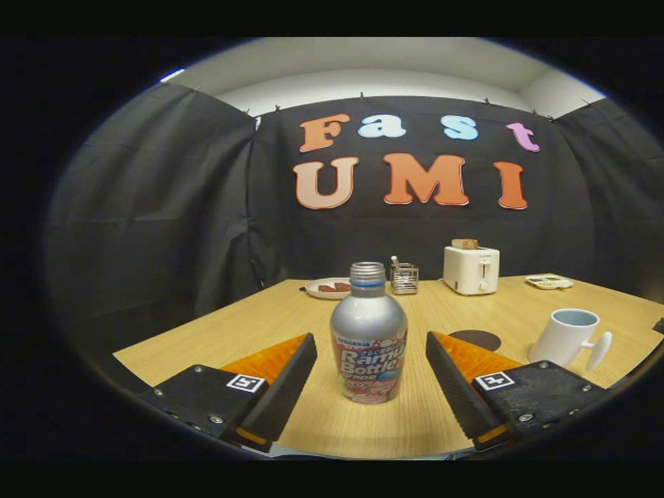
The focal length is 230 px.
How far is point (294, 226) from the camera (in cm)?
113.5
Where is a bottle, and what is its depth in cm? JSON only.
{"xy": [369, 332], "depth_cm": 17.8}
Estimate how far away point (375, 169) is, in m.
1.01
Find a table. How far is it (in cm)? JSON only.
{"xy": [303, 311], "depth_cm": 58.2}
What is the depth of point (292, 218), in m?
1.13
